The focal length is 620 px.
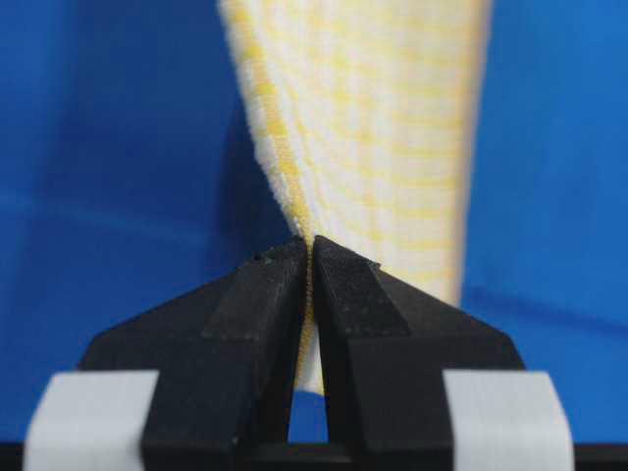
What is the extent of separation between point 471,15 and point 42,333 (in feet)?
0.741

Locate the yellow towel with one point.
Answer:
[373,129]

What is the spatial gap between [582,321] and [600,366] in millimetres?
22

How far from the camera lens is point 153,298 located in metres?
0.252

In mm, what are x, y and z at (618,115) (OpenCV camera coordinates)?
(150, -55, 295)

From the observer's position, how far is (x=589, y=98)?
0.958ft

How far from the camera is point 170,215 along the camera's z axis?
256mm

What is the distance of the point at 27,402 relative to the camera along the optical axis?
0.792 feet

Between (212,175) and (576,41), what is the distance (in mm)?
182

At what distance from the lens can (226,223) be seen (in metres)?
0.259

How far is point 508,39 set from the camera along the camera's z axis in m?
0.285

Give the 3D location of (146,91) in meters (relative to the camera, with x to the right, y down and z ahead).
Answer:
(-0.064, -0.058, 0.258)

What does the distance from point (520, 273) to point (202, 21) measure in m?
0.178

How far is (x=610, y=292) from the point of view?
0.289 m

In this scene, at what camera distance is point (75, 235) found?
0.822ft
